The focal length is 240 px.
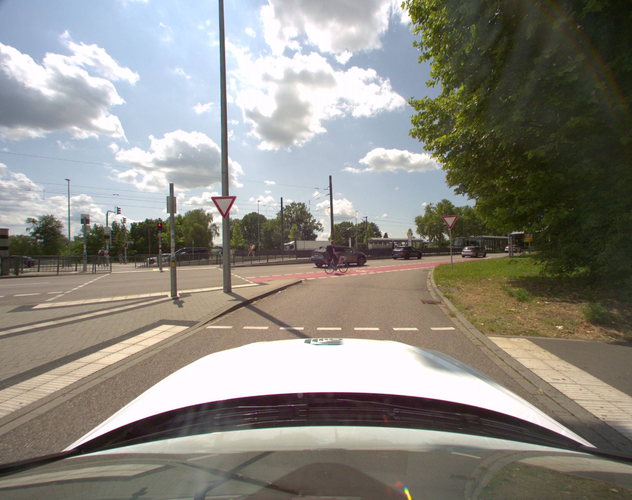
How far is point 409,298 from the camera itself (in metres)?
7.04

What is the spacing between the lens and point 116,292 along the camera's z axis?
8246 mm

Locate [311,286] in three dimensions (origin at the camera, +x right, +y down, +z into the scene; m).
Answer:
(-0.35, 1.47, 9.35)

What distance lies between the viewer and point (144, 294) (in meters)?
8.09

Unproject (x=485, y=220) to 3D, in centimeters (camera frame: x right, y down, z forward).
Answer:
(633, -108, 908)

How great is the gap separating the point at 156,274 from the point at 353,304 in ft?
41.4

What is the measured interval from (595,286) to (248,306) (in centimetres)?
903

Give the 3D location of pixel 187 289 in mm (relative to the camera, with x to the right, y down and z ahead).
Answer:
(-4928, 1513, 8798)

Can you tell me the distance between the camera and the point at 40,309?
6.09 m

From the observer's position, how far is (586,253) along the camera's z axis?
5.62m

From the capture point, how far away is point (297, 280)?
10300 mm

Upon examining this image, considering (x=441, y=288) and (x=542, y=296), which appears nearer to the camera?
(x=542, y=296)

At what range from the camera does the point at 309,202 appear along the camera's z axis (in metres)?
28.5

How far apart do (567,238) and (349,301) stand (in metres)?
5.74

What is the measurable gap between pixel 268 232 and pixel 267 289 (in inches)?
2725

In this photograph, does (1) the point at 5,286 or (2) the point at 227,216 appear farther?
(1) the point at 5,286

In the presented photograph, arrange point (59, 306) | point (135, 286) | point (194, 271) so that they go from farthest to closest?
point (194, 271) → point (135, 286) → point (59, 306)

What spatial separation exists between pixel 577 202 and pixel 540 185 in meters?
0.89

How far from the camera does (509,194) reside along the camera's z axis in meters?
7.88

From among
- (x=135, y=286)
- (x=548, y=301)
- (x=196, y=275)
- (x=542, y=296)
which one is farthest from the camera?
(x=196, y=275)

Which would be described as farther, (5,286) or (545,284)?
(5,286)

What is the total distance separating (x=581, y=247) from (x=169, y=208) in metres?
11.5

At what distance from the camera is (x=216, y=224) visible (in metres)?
71.7
